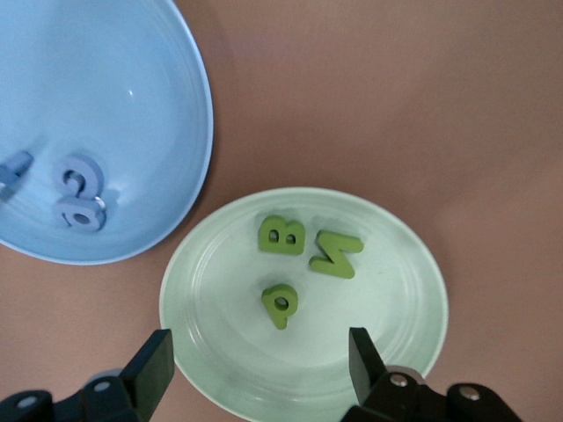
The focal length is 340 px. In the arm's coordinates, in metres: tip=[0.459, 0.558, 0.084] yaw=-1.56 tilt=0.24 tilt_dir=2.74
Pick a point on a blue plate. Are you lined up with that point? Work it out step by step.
Blue plate: at (114, 87)
Going straight down, the gripper lands at: (278, 256)
Error right in the image: about -0.102 m
Error up in the image: about 0.115 m
Image right, in the arm's axes = (cos(yaw), sin(yaw)) = (cos(-1.56), sin(-1.56)) = (0.011, -1.000)
Image up, in the arm's axes = (-sin(yaw), cos(yaw)) = (1.000, 0.011)
Move = error right * image right + error up * image up = -0.102 * (0.011, -1.000) + 0.115 * (1.000, 0.011) = (0.114, 0.103) m
New position = tip + move = (0.459, 0.558) + (0.114, 0.103) = (0.573, 0.661) m
Distance to move = sqrt(0.114^2 + 0.103^2) = 0.154 m
Lined up (within 0.02 m)? 0.154 >= 0.02, so no
